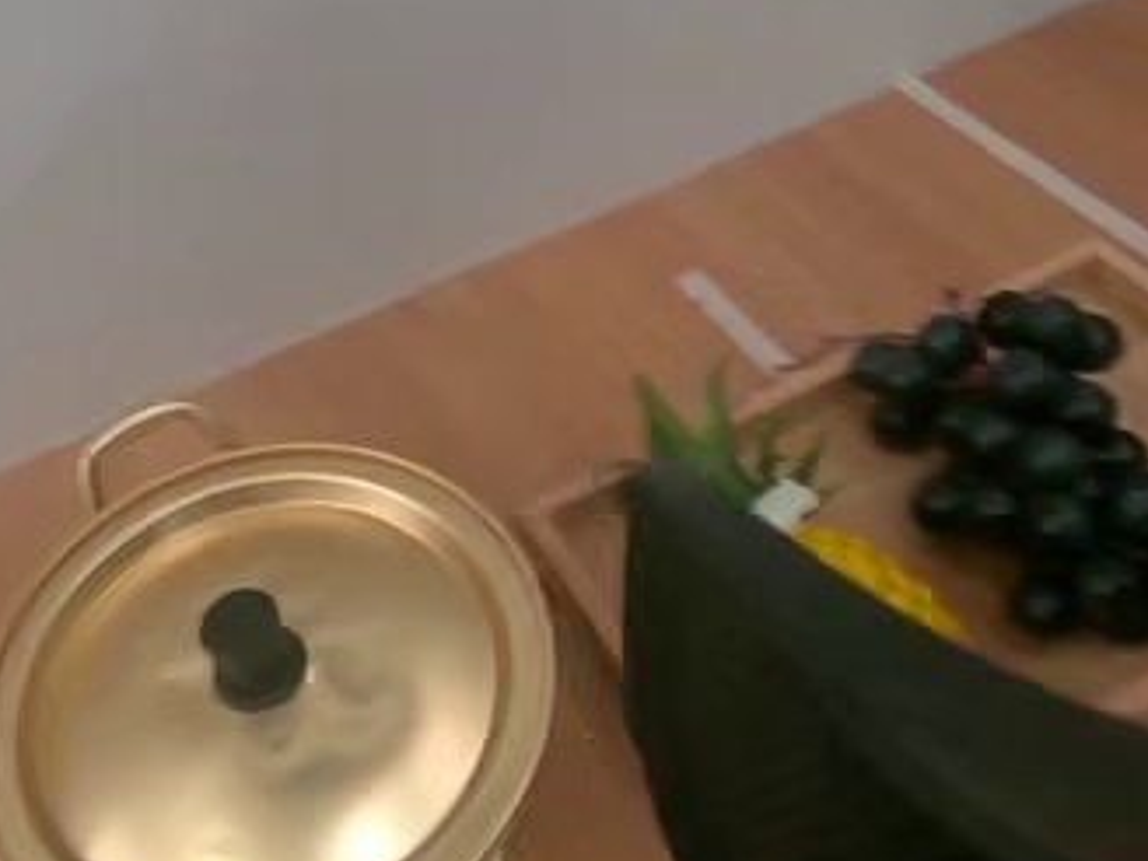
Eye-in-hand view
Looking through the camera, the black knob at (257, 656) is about 37 cm away.
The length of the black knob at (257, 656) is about 3 cm.
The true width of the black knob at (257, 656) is 2 cm.
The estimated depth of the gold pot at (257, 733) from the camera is 37 cm.
